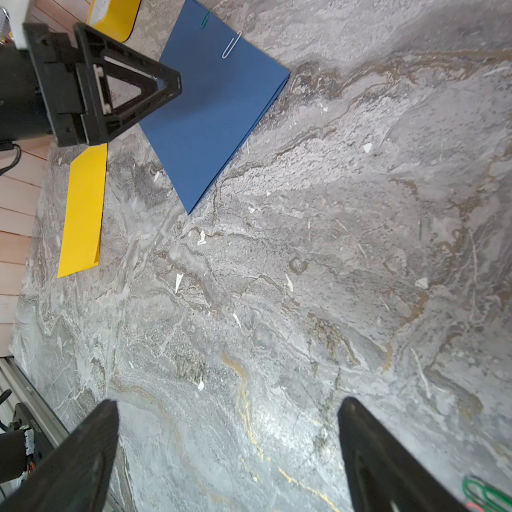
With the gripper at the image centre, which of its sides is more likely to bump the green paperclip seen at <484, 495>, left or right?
Right
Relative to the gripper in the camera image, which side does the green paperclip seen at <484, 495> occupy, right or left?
Right
